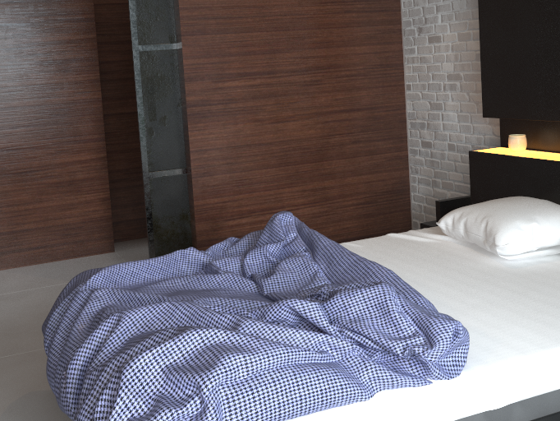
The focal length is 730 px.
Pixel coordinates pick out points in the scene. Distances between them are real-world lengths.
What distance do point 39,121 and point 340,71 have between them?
2.12 m

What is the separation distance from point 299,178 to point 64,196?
5.79ft

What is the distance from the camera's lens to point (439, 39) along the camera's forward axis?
4.38 metres

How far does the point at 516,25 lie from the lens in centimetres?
356

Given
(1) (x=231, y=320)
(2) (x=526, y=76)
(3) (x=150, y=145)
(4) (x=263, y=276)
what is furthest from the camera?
(3) (x=150, y=145)

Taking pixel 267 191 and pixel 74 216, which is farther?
pixel 74 216

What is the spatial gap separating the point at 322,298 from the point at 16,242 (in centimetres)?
347

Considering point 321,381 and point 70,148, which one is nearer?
point 321,381

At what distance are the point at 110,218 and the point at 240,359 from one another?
3.72 meters

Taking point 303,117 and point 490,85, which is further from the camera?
point 303,117

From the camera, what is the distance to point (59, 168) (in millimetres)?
5075

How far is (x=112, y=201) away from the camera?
5580 millimetres

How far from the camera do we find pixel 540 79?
349 cm

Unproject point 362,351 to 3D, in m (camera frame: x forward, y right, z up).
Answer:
(1.96, 0.21, -0.36)

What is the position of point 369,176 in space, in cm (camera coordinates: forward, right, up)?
(475, 58, 22)

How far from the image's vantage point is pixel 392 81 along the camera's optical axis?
186 inches

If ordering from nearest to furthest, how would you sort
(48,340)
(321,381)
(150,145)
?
(321,381) < (48,340) < (150,145)

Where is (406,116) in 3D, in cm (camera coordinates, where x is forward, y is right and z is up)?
(481, 84, 62)

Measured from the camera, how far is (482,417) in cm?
201

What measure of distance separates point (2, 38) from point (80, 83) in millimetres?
612

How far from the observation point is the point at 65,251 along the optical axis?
17.0 feet

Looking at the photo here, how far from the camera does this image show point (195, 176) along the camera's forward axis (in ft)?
13.9

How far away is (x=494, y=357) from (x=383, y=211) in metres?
2.74
